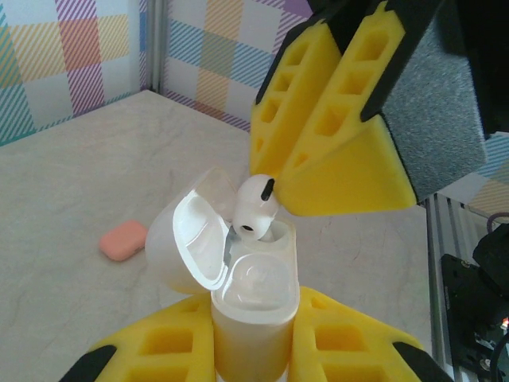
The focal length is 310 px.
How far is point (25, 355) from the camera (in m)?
0.291
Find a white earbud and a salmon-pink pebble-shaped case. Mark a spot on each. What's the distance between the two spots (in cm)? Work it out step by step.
White earbud: pixel (256, 208), depth: about 9.8 cm
Salmon-pink pebble-shaped case: pixel (123, 240), depth: about 39.2 cm
Offset across the image: about 17.1 cm
Depth offset = 39.2 - 9.8 = 29.4 cm
Straight-line distance = sqrt(offset across the image^2 + depth offset^2) = sqrt(17.1^2 + 29.4^2) = 34.0 cm
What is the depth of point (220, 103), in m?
0.808
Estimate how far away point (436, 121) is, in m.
0.084
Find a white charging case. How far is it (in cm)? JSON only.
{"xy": [254, 306], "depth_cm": 7.1}
